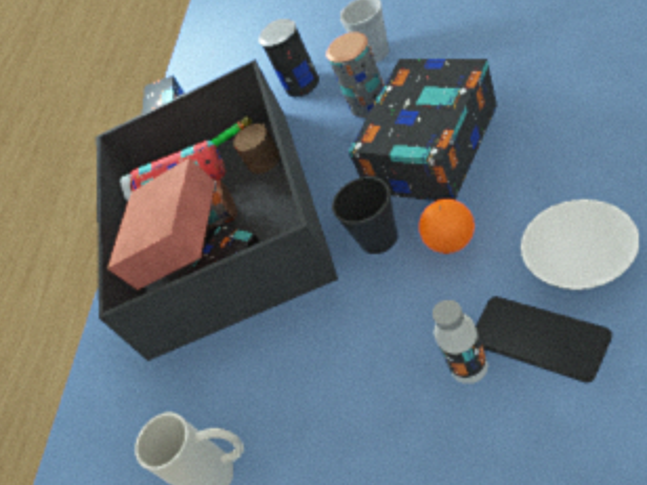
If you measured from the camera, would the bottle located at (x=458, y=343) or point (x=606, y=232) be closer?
bottle located at (x=458, y=343)
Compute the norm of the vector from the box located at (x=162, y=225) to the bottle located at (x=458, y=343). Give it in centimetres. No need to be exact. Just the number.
42
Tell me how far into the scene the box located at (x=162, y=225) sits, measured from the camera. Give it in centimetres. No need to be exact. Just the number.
89
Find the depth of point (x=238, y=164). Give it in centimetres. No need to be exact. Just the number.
117
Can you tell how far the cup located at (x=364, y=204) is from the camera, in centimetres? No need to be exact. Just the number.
95
